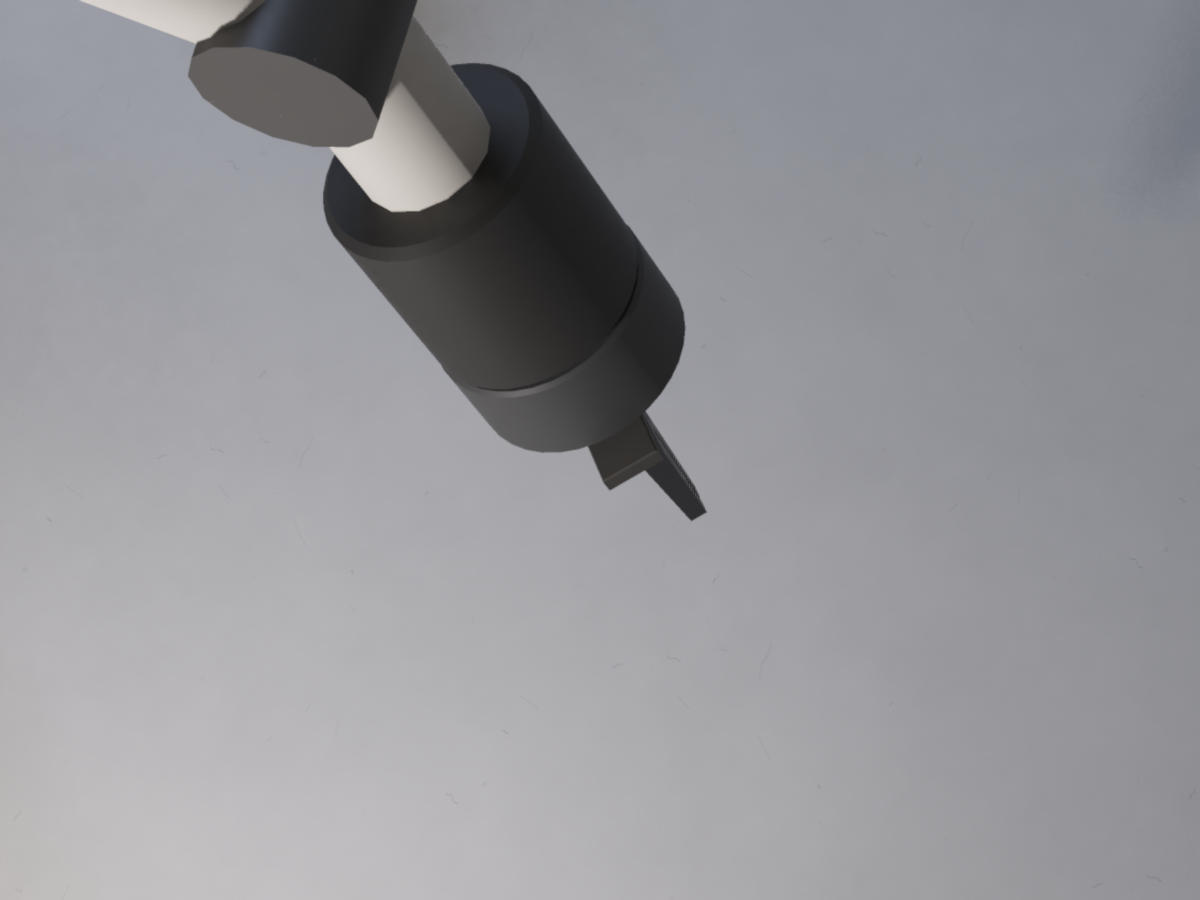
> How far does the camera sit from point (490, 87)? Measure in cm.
It's 89.7cm away.
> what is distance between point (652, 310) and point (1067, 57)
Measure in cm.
That's roughly 43.1cm.
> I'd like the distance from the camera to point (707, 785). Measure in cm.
Its depth is about 118.9cm.
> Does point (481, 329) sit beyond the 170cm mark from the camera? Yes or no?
No.
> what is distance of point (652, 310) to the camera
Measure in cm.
Its depth is about 93.9cm.
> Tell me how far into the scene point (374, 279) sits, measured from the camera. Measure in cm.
89.9cm from the camera.
